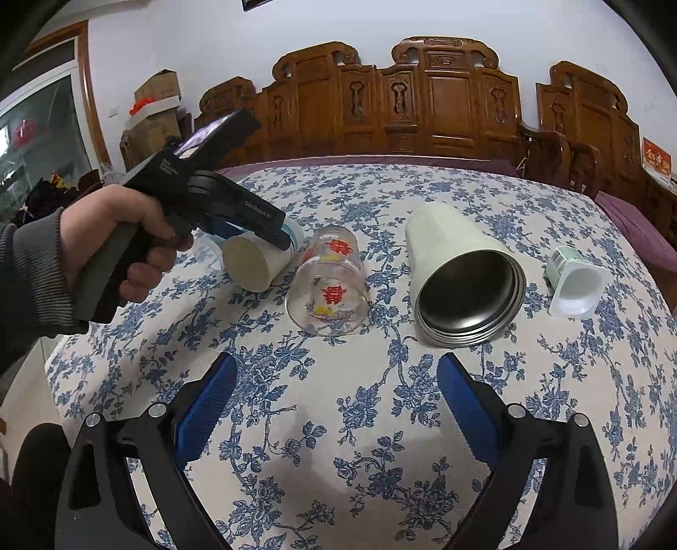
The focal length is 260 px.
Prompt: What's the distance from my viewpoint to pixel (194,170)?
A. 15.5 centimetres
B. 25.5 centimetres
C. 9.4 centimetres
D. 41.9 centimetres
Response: A

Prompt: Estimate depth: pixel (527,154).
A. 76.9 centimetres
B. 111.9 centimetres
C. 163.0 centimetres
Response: A

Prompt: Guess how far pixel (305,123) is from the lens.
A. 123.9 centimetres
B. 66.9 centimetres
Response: A

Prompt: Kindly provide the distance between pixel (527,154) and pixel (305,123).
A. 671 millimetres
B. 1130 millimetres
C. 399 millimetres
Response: B

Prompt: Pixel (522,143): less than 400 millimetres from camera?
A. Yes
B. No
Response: B

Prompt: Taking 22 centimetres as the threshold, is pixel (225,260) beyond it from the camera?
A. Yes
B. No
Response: A

